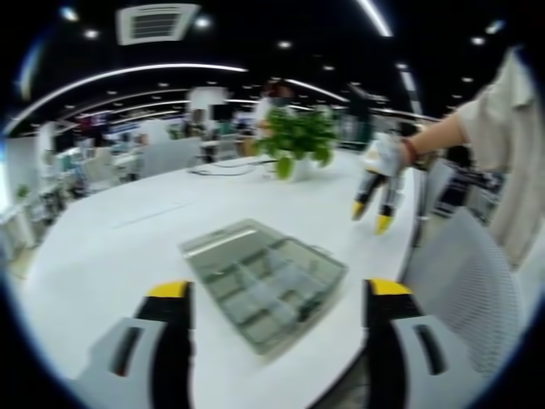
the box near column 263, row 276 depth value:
26.5 centimeters
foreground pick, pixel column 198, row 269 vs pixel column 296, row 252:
pixel column 198, row 269
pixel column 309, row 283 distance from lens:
20.5 centimeters
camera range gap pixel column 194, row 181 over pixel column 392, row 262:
46.0 centimeters
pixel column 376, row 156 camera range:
27.2 centimeters
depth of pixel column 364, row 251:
31.8 centimeters
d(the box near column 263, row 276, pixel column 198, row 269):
10.0 centimeters
